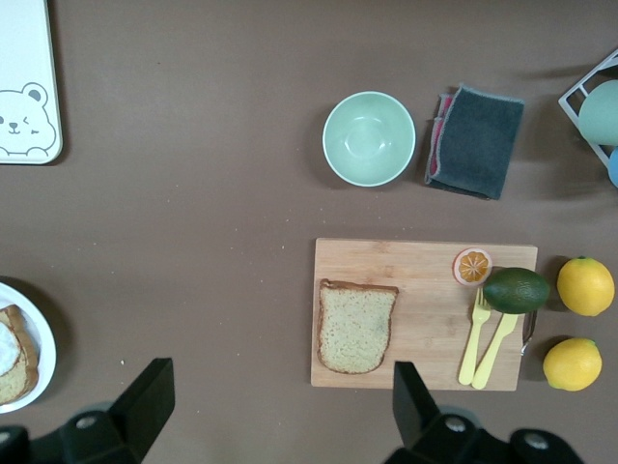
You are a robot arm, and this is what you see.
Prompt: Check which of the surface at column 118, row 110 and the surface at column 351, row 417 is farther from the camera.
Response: the surface at column 351, row 417

